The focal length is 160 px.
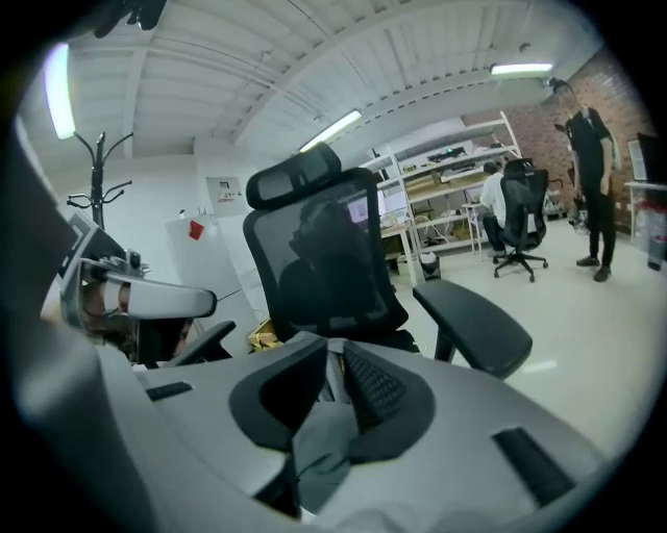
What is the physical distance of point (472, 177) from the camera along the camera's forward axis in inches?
62.25

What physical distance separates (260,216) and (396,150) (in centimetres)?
247.1

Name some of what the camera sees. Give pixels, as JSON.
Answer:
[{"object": "black coat rack", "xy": [97, 176]}]

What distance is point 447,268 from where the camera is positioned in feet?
5.794

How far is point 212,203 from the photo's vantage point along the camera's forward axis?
1.559 m

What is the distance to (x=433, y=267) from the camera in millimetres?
1553

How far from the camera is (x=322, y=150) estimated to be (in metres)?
0.438

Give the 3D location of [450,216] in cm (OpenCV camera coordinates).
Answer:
(167.6, -73.5, 194.8)

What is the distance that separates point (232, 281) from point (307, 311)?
1.296m

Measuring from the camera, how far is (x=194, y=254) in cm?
112.6

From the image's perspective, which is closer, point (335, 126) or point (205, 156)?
point (205, 156)

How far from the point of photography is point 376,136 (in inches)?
98.43

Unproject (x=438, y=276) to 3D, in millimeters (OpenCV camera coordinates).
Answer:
(1151, 113, 1592)

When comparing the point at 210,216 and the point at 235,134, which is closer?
the point at 210,216

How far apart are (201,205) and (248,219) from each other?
1.620 meters

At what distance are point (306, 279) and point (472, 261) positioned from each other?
6.971ft

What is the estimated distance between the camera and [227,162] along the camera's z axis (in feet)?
5.711

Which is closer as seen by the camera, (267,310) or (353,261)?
(353,261)
